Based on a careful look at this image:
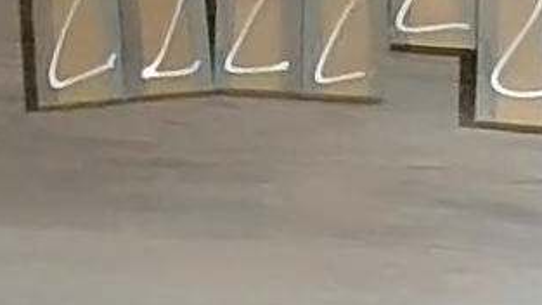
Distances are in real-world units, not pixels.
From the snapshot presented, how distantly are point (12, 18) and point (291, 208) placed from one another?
161 millimetres

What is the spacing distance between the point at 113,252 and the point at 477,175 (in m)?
0.165

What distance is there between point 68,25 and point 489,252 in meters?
0.215

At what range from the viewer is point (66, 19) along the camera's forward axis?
0.508m

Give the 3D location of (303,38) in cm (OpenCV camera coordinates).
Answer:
(1.5, -5.3, 51.2)

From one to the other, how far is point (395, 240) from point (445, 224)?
0.024 metres

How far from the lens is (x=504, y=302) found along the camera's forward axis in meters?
0.482

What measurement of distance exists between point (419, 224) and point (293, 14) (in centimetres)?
11.3

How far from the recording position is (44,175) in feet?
1.625

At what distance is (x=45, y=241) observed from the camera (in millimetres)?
486

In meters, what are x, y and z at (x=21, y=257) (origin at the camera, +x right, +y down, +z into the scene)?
(-0.110, 0.046, 0.483)

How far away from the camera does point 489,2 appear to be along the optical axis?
52.3 cm

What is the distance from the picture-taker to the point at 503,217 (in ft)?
1.616

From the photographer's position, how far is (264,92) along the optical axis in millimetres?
505

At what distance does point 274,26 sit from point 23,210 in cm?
14.3

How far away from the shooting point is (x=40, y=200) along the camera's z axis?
49.2 cm

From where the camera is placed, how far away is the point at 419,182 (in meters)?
0.495

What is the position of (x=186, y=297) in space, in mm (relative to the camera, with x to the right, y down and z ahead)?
(-36, 62, 475)
